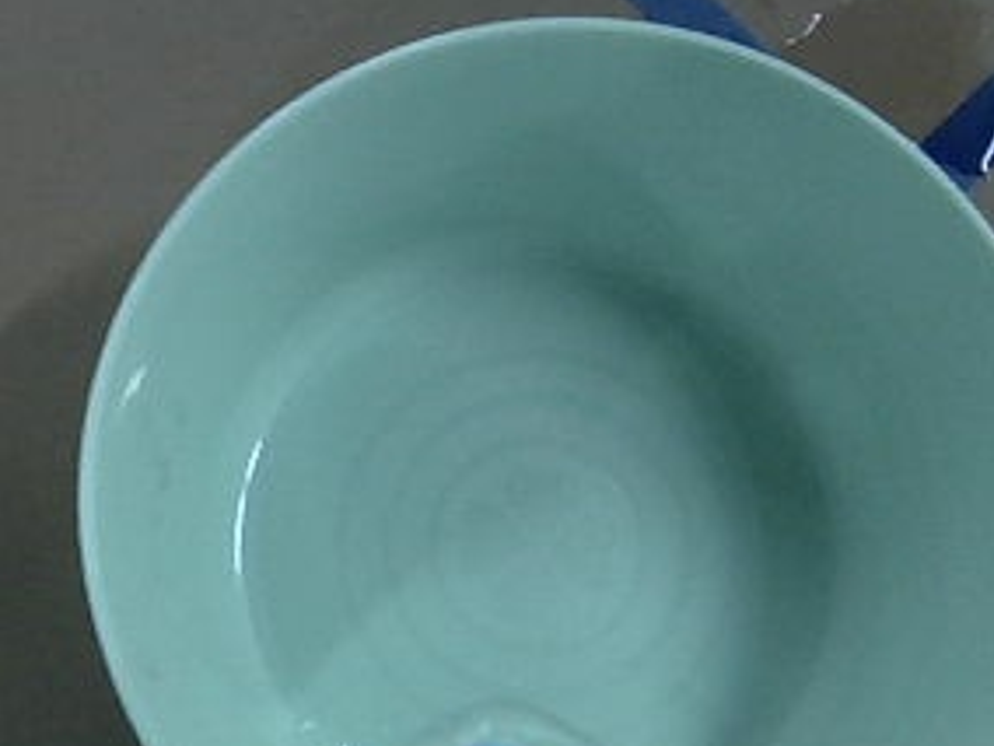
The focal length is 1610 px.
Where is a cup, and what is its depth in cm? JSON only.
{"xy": [568, 376], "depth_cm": 23.4}
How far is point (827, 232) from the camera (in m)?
0.21
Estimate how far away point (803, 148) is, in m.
0.21
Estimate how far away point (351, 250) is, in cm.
22.3
